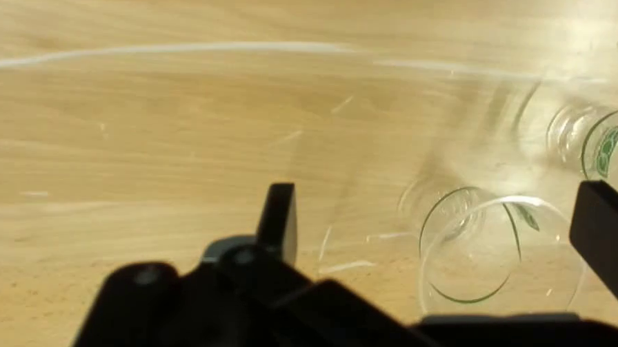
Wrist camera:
How far off is pixel (90, 343) from whoever took this picture?
about 8.8 cm
So which is further, pixel (459, 287) or pixel (48, 110)?
pixel (459, 287)
How far away does pixel (554, 186) sit from the point where this was shot?
about 36.9 cm
Camera distance of pixel (605, 49)?
about 34.2 cm
Please estimate how far pixel (459, 287) lies from pixel (244, 284).
about 32.1 cm
Please verify whether the lens is less than 10 cm from pixel (112, 188). (Y/N)
N
Where along the depth axis is pixel (244, 284), counting from the camera?
about 10.1 cm
